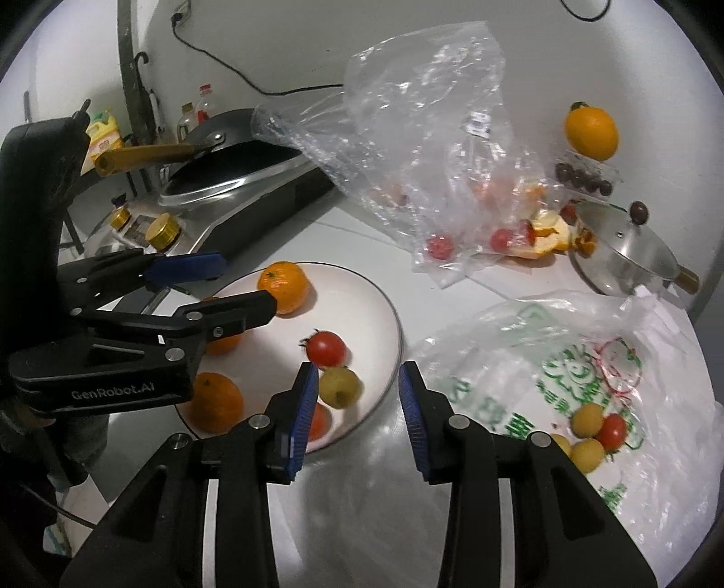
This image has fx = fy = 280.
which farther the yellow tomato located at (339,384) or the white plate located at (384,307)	The white plate.
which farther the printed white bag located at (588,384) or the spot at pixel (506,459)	The printed white bag located at (588,384).
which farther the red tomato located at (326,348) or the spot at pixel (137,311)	The spot at pixel (137,311).
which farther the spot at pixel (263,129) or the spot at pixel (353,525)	The spot at pixel (263,129).
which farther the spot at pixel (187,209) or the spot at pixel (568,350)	The spot at pixel (187,209).
